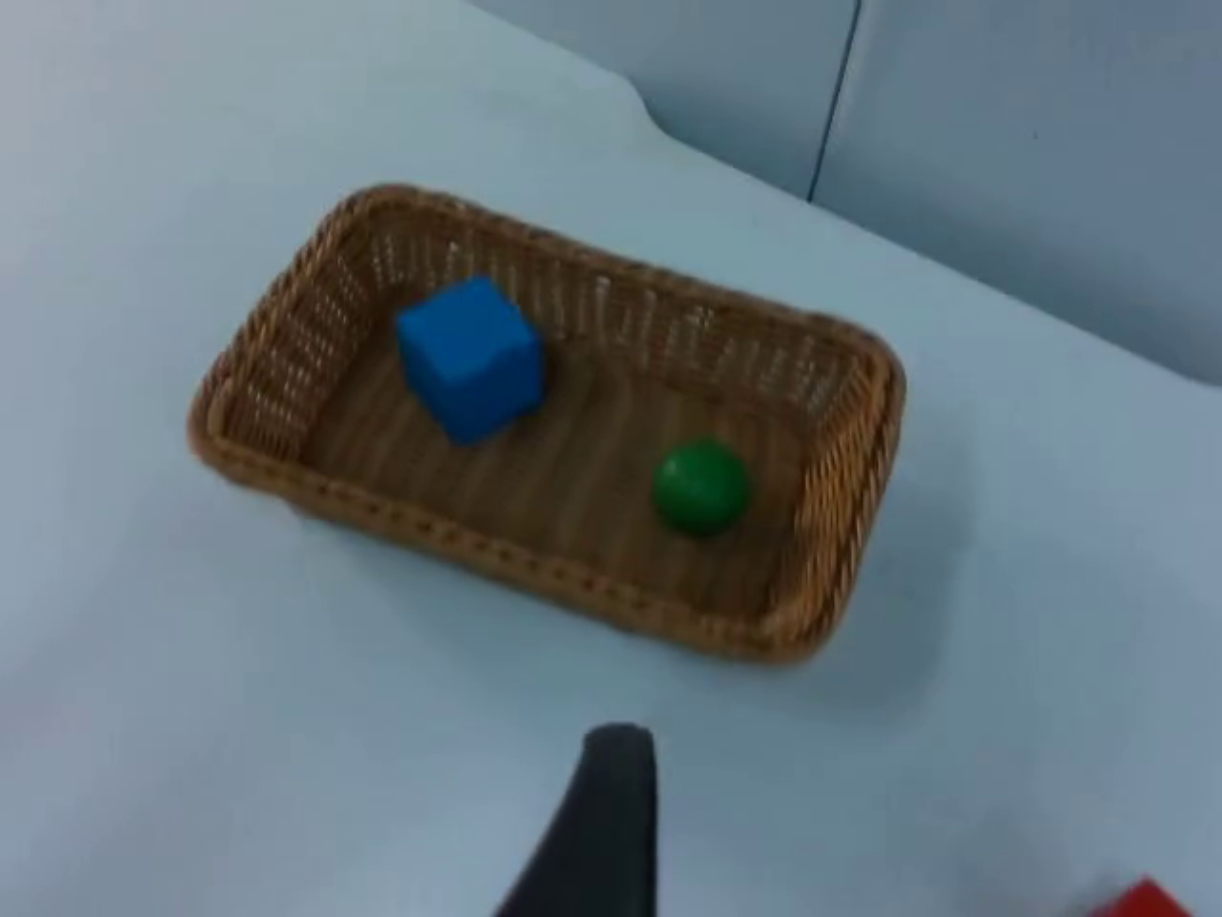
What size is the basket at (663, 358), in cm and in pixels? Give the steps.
True size: about 30.3 cm
Opposite edges: (249, 320), (871, 518)
Size in the image = sqrt((871 - 249)^2 + (518 - 320)^2) = 653 px
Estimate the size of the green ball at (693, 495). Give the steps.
True size: about 4.4 cm
Opposite edges: (667, 522), (734, 454)
Size in the image = sqrt((734 - 667)^2 + (522 - 454)^2) = 95 px
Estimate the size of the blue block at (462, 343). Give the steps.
True size: about 6.9 cm
Opposite edges: (434, 297), (509, 419)
Size in the image = sqrt((509 - 434)^2 + (419 - 297)^2) = 143 px
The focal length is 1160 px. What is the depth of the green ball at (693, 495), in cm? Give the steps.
Depth = focal length * true size / size in the image = 1160 * 4.4 / 95 = 53.7 cm
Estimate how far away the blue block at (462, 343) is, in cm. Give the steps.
Depth = focal length * true size / size in the image = 1160 * 6.9 / 143 = 56.0 cm
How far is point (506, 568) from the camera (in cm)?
47.9
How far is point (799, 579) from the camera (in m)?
0.510
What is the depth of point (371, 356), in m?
0.611
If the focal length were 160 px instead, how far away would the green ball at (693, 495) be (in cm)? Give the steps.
Depth = focal length * true size / size in the image = 160 * 4.4 / 95 = 7.4 cm
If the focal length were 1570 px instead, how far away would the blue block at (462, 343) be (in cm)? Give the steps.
Depth = focal length * true size / size in the image = 1570 * 6.9 / 143 = 75.8 cm
